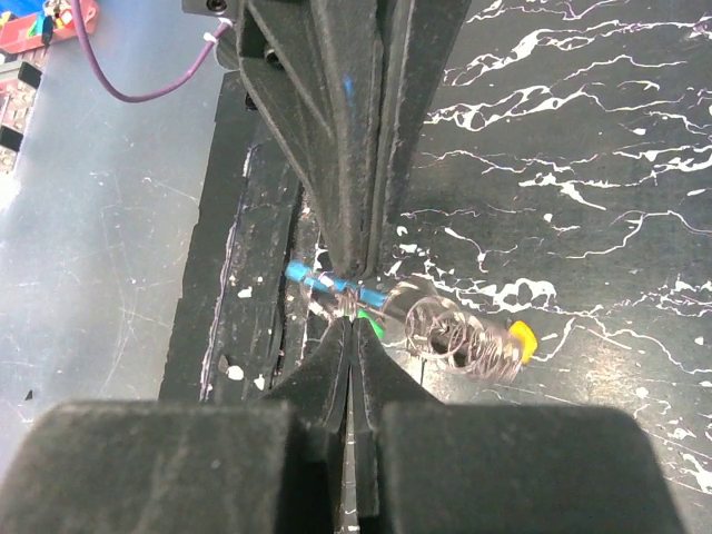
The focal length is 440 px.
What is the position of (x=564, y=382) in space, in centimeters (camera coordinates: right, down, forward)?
(14.5, 7.7, 30.2)

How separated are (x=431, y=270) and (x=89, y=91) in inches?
22.56

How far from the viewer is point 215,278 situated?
1.453 feet

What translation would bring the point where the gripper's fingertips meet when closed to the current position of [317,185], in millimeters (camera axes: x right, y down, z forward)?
(-9, -43, -33)

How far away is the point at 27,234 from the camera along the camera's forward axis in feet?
1.947

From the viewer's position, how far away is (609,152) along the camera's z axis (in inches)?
12.86

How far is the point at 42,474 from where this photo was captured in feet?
0.098

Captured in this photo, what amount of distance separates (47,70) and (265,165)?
491mm

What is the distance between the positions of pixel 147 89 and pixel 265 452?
2.120 feet

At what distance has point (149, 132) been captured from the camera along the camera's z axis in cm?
54.1

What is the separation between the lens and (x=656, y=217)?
305 millimetres

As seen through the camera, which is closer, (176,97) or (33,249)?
(176,97)

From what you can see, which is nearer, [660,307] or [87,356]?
[660,307]

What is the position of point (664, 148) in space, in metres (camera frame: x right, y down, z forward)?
(0.224, -0.089, 0.313)

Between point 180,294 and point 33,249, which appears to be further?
point 33,249

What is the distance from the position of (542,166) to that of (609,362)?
0.155 metres

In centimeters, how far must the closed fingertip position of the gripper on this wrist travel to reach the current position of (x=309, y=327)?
24.5

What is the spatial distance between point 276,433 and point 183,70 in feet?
2.019

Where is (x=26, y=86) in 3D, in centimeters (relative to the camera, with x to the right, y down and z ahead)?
(-51.6, -28.9, 67.4)

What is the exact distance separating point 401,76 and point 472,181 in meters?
0.279

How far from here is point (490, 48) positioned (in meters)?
0.387

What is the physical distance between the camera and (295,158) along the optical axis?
5.03 inches

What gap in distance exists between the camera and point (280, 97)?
0.134 m

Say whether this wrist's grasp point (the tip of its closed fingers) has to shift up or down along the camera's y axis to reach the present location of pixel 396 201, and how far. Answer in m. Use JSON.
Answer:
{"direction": "up", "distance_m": 0.038}

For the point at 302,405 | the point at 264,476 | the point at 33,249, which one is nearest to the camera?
the point at 264,476

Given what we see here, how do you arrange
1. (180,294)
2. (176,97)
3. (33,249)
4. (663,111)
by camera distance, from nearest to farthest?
(663,111) < (180,294) < (176,97) < (33,249)

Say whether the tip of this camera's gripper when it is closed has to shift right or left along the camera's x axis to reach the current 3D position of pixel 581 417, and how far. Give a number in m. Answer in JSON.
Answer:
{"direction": "right", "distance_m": 0.018}
